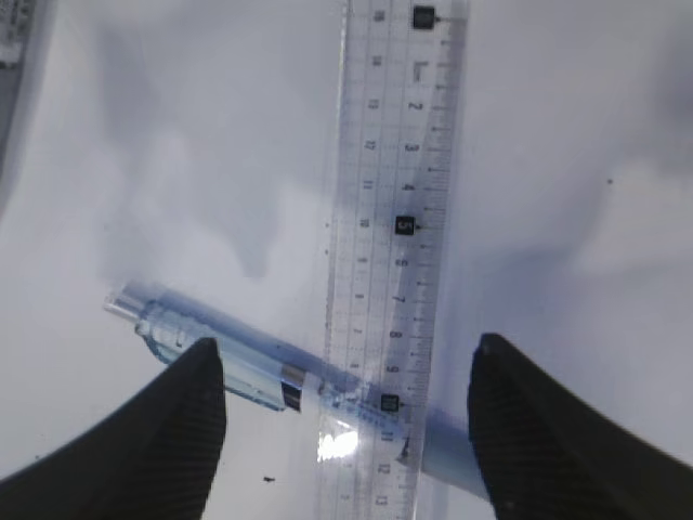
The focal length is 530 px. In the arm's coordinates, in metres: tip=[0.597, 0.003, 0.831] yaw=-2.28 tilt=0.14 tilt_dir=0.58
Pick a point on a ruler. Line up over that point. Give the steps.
Ruler: at (403, 48)
Spot straight below the gripper: (354, 292)
Gap right in the picture ≈ 0.010 m
Gap up in the picture ≈ 0.063 m
Picture right, in the arm's axes = (cos(yaw), sin(yaw)) = (cos(-2.28), sin(-2.28)) = (-0.651, -0.759)
Picture up, in the arm's axes = (-sin(yaw), cos(yaw)) = (0.759, -0.651)
Move = gap right × picture right + gap up × picture up = 0.010 × (-0.651, -0.759) + 0.063 × (0.759, -0.651) = (0.041, -0.049) m
Target = tip + move = (0.597, 0.003) + (0.041, -0.049) = (0.638, -0.046) m
Distance to move = √(0.041² + (-0.049)²) = 0.064 m
Lined up before moving (within 0.02 m)? 0.064 ≥ 0.02, so no
